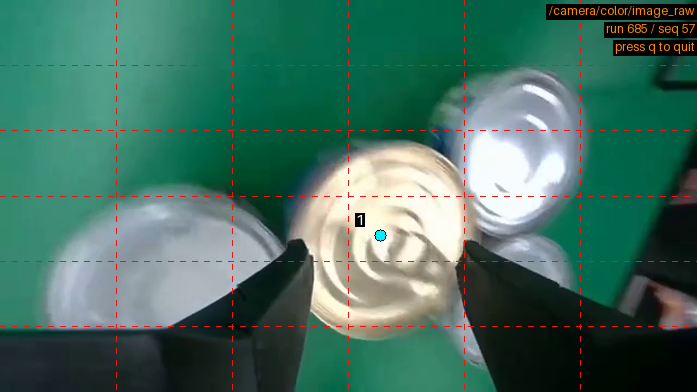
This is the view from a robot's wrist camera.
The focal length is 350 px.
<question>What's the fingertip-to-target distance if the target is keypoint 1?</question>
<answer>0.8 inches</answer>
